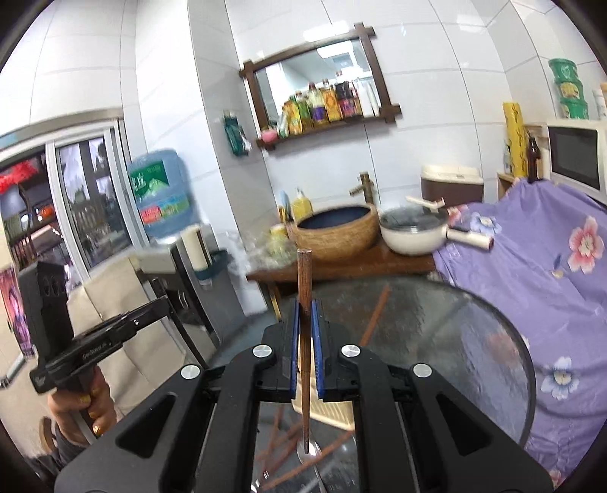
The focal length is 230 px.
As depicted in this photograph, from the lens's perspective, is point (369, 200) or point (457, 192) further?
point (369, 200)

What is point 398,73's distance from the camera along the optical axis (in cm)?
84.1

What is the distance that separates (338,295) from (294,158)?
0.812m

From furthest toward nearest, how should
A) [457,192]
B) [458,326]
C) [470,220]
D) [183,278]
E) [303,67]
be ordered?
1. [303,67]
2. [183,278]
3. [457,192]
4. [470,220]
5. [458,326]

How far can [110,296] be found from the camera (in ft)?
2.622

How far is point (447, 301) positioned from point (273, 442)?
532mm

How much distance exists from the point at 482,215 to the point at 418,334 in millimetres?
531

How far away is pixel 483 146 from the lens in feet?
2.734

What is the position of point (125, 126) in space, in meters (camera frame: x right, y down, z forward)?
(-0.975, -0.646, 0.870)

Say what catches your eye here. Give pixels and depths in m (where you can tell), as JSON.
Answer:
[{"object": "brown chopstick", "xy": [304, 341]}, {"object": "glass table", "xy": [455, 334]}, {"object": "pale slatted holder", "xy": [334, 413], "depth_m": 0.299}]

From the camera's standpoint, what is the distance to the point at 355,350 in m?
0.077

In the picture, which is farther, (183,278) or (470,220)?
(183,278)

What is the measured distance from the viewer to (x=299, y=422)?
13.42 inches

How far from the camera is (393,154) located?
3.388 ft

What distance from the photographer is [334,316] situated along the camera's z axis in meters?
0.621

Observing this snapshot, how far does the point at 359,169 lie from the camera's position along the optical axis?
1.123m

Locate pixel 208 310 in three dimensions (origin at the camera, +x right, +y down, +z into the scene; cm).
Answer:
(-44.2, 30.1, 99.4)

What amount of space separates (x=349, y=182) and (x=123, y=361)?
58.27 inches
